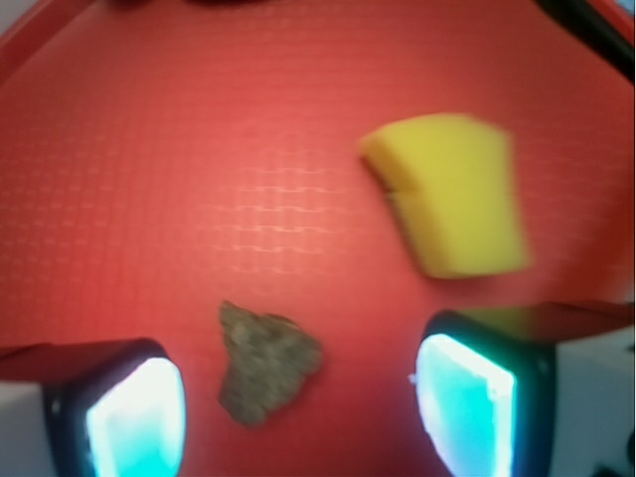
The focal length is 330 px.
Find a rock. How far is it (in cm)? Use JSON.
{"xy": [265, 362], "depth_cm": 9.6}
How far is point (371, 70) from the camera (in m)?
0.145
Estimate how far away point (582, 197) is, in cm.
12.7
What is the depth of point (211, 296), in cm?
13.1
